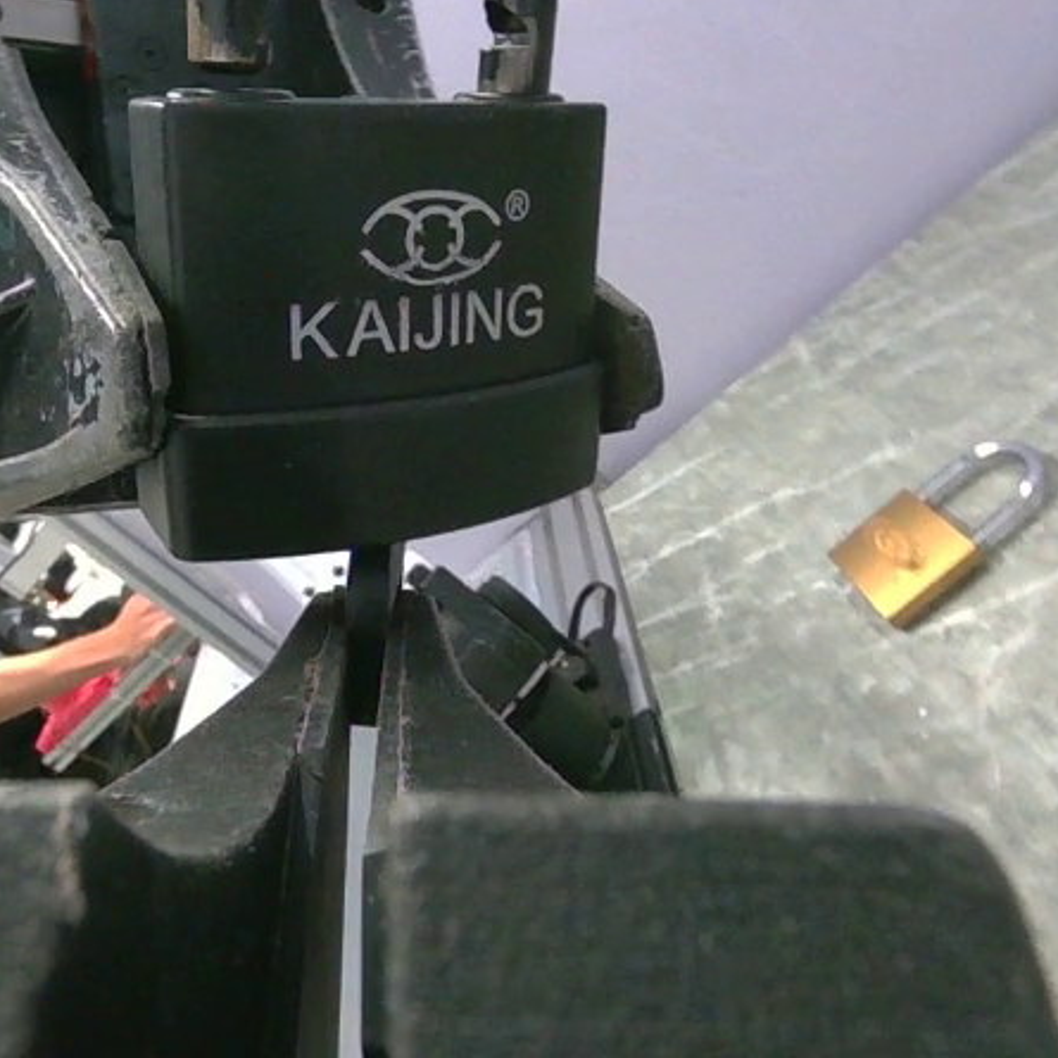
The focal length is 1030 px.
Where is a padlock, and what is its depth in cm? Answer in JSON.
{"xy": [911, 552], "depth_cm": 47.4}
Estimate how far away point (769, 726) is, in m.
0.495
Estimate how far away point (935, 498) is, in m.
0.506
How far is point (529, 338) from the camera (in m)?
0.119
